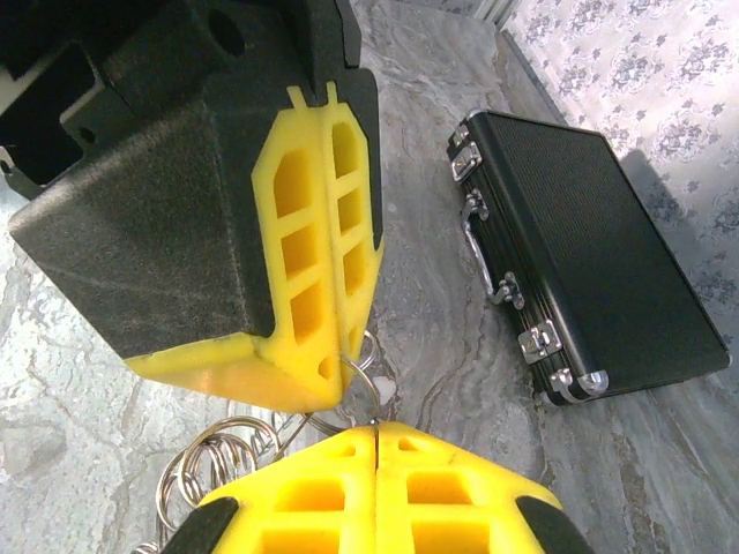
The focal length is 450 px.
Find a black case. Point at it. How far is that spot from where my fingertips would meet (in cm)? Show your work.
Where the fingertips would meet: pixel (376, 448), depth: about 9.3 cm
Black case: pixel (609, 317), depth: about 38.0 cm
Forward = object depth - fingertip depth = 38.0 - 9.3 = 28.7 cm
Right of the fingertips: about 20.1 cm
Down from the fingertips: about -0.1 cm
Straight-line distance = sqrt(forward^2 + right^2 + down^2) = sqrt(28.7^2 + 20.1^2 + (-0.1)^2) = 35.0 cm
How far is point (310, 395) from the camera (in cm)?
8.8
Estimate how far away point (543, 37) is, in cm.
69.8
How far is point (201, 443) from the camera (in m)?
0.27
